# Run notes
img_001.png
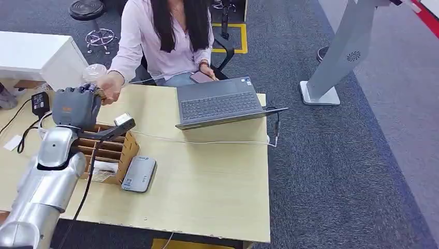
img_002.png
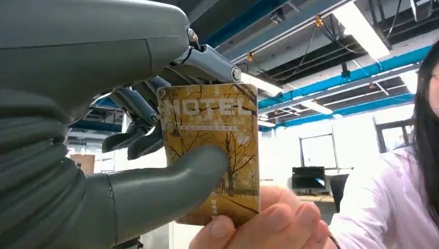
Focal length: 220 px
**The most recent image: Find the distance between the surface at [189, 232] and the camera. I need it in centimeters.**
40.0 cm.

